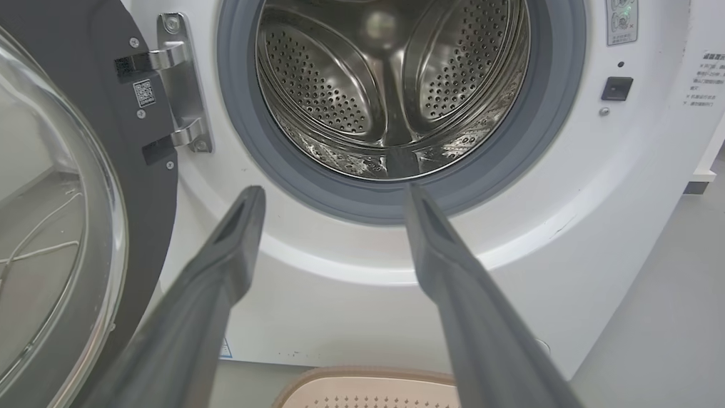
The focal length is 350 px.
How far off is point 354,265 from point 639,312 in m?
0.615

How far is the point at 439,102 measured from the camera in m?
0.734

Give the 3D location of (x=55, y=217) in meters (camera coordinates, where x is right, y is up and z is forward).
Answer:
(-0.219, -0.010, 0.234)

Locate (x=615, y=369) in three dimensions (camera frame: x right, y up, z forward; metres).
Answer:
(0.419, -0.274, 0.613)

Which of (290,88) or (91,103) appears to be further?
(290,88)

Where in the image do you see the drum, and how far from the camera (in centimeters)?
(386, 62), 68.2 centimeters

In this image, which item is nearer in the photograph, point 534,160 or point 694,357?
point 534,160

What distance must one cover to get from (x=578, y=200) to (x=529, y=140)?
0.296 feet

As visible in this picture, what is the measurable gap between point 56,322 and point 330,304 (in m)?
0.299

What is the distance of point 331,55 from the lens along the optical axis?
0.671m

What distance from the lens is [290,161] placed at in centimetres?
38.7

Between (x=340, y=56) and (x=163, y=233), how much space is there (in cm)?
49.4

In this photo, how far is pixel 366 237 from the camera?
436mm

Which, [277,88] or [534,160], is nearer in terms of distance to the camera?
[534,160]

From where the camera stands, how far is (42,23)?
19.3cm

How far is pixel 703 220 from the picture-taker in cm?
94.1

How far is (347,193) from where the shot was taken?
1.379 feet

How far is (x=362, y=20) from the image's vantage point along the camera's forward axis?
631mm
